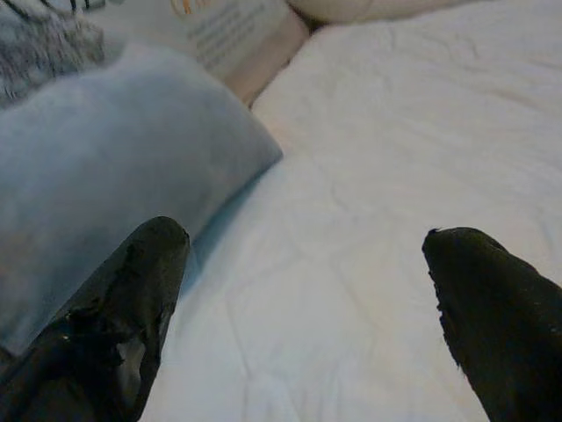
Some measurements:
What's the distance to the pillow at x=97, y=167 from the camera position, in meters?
approximately 0.307 m
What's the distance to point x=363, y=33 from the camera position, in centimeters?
approximately 90.7 cm
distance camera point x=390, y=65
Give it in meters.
approximately 0.711 m
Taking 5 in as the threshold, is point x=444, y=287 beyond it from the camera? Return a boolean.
false
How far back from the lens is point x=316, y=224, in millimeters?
approximately 406 mm
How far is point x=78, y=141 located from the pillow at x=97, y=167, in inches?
approximately 1.1 in
